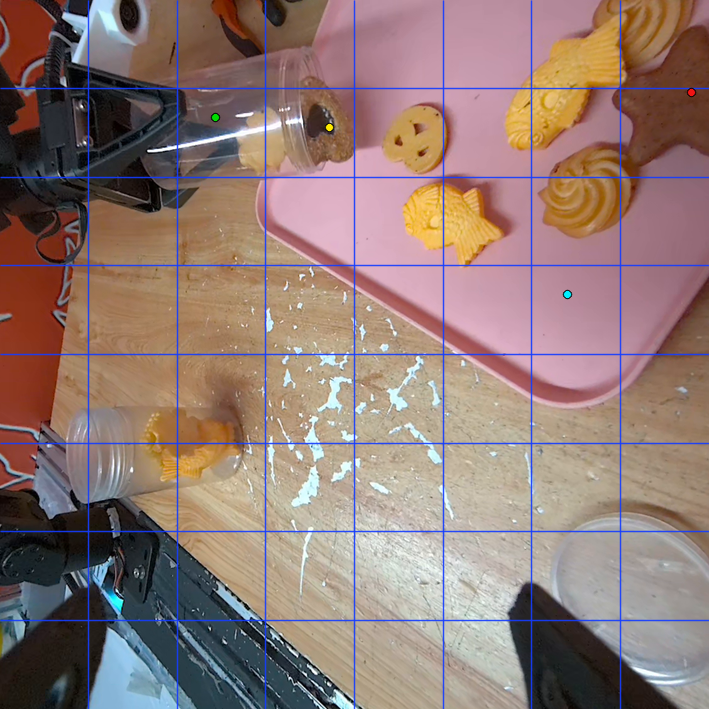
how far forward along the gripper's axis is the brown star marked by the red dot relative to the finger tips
15.0 cm.

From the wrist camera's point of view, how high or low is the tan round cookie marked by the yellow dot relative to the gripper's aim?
9.6 cm up.

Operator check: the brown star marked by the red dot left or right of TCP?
Right.

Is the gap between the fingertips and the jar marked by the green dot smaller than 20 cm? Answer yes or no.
No.

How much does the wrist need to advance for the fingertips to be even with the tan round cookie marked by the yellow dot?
26.5 cm.

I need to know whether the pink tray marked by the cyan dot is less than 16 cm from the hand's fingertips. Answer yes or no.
No.

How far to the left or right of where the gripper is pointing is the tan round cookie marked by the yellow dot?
1.1 cm right.

